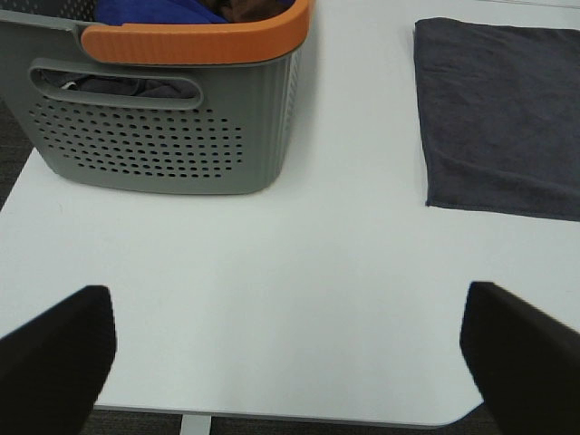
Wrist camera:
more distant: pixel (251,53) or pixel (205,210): Pixel (205,210)
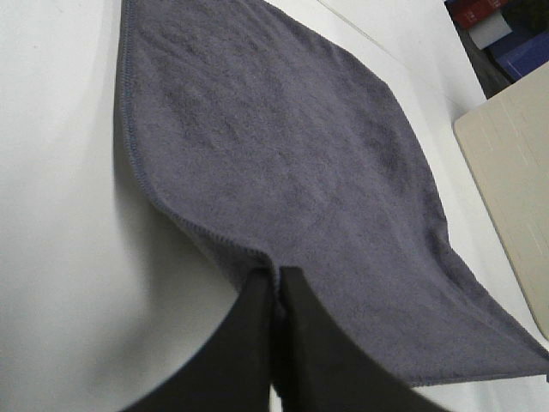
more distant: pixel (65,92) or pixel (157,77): Pixel (157,77)
